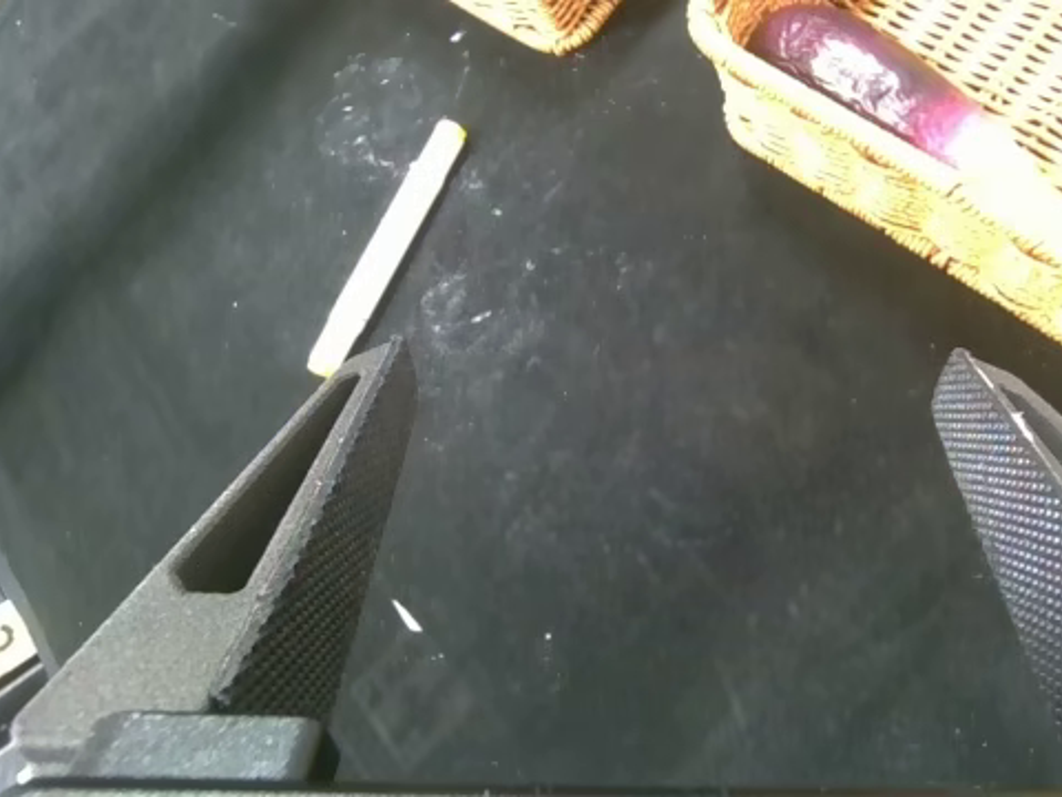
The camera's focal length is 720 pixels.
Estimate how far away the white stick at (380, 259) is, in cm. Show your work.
Real size ≈ 15.5 cm
Endpoints: (318, 372), (456, 124)
Size in pixels = √((456 − 318)² + (372 − 124)²) = 284 px
Distance = focal length × real size ÷ size in pixels = 720 × 15.5 ÷ 284 = 39.3 cm
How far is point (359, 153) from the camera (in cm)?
42.4
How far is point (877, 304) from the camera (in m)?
0.296
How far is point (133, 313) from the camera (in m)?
0.462
